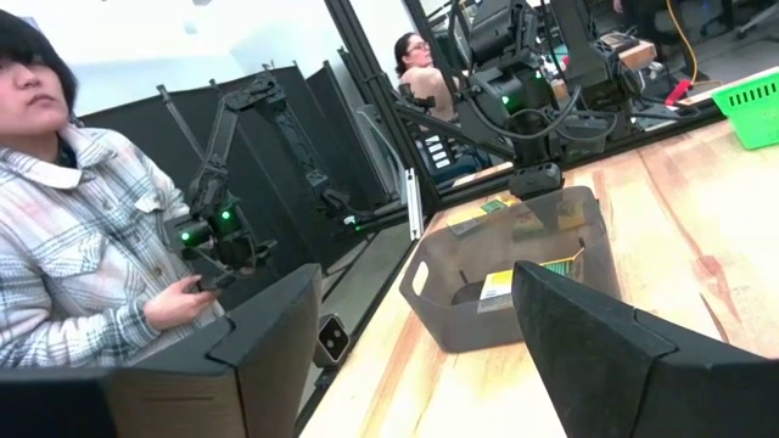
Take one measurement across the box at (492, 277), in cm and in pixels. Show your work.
Physical size ≈ 18.3 cm
Edges: (407, 300), (608, 248)
Size in pixels = sqrt((608 - 407)^2 + (300 - 248)^2) = 208 px
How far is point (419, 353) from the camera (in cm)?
40.9
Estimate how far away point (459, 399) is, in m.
0.327
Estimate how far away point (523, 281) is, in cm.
10.6
